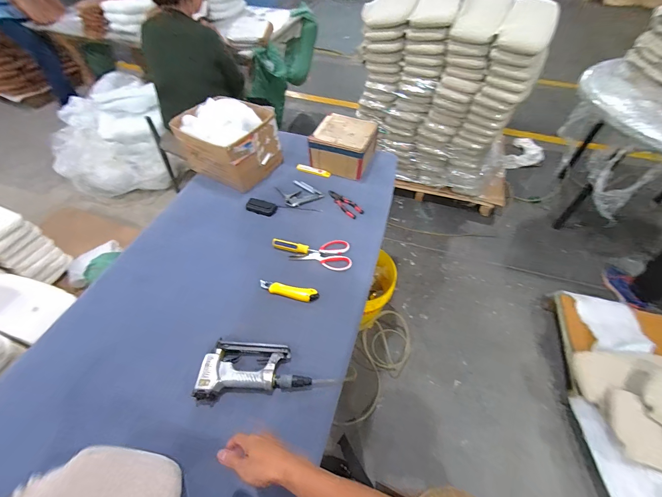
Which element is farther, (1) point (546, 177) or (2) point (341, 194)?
(1) point (546, 177)

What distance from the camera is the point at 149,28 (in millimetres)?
1513

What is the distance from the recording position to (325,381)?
696mm

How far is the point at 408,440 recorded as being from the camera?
122.7 cm

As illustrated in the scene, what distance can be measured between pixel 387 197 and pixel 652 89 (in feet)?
5.572

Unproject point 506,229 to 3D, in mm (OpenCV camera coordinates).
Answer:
(1230, -135, 2034)

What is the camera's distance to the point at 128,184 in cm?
216.6

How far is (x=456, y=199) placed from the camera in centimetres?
204.4

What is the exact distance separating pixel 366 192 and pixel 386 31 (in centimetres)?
98.1

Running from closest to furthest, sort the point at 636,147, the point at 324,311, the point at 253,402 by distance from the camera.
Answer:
the point at 253,402 → the point at 324,311 → the point at 636,147

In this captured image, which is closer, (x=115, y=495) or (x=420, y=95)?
(x=115, y=495)

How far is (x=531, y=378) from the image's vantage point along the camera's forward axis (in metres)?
1.381

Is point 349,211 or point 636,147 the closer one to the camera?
point 349,211

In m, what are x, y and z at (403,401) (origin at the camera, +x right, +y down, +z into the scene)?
(0.333, 0.703, 1.334)

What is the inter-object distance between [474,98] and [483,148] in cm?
32.7

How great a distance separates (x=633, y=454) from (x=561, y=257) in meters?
1.159

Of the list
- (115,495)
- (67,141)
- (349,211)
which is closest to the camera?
(115,495)

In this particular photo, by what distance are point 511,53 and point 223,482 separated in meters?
1.855

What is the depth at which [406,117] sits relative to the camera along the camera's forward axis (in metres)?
1.765

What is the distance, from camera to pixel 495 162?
2.328 meters

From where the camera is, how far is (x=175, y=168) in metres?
2.096

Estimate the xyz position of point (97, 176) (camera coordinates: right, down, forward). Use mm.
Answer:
(-1678, -514, 2091)

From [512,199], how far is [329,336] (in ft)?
6.129
